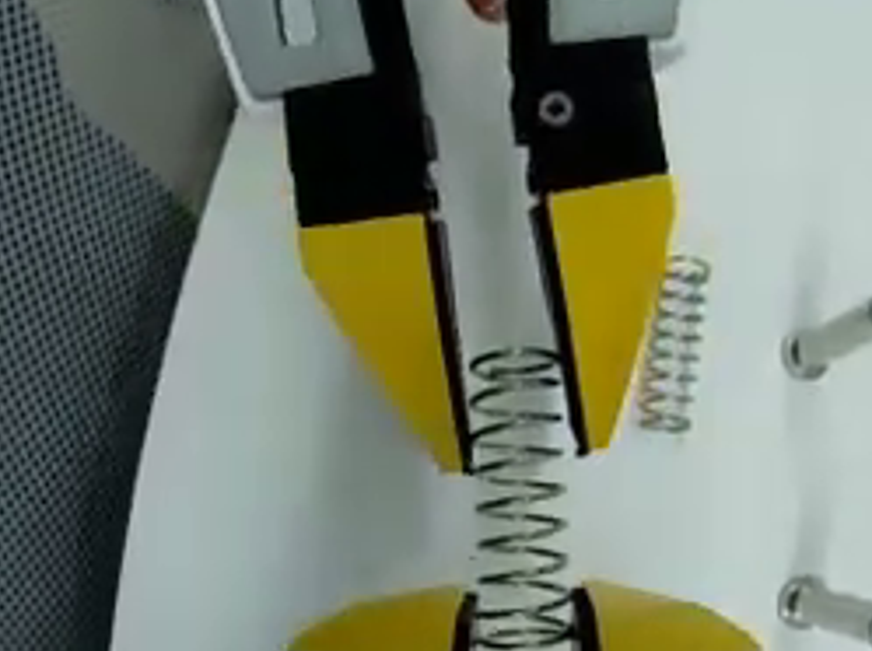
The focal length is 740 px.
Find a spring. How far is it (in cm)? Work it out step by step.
Location: (674, 334)
Edge pixels: (661, 432), (685, 258)
Apparent span = sqrt((685 - 661)^2 + (432 - 258)^2) = 176 px
Real span: about 5.5 cm
Distance = focal length * real span / apparent span = 740 * 5.5 / 176 = 23.1 cm
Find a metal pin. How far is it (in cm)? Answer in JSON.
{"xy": [814, 348], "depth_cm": 20.4}
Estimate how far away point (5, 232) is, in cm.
18.9
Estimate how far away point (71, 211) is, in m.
0.212
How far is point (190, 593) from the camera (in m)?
0.197
